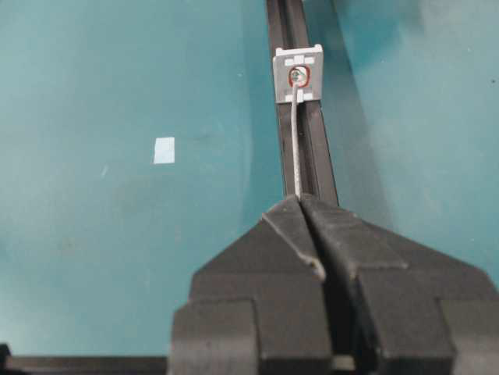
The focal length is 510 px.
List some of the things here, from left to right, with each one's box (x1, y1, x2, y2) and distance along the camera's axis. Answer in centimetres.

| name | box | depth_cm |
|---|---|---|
| white tape piece | [154, 138, 175, 164] | 27.0 |
| white plastic bracket | [273, 45, 324, 103] | 20.9 |

